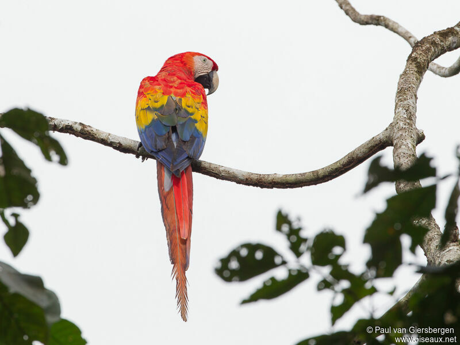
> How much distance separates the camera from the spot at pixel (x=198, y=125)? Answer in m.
2.45 metres.
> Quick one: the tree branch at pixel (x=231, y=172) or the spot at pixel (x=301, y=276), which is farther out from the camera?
The tree branch at pixel (x=231, y=172).
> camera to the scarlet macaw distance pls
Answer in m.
2.32 metres.
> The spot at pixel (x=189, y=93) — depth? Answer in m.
2.54 metres.
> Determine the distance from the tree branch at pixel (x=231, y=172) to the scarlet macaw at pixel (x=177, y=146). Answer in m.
0.21 metres.
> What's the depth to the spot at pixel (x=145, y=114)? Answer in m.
2.46 metres.
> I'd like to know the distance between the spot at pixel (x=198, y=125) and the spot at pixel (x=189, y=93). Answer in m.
0.15 metres.
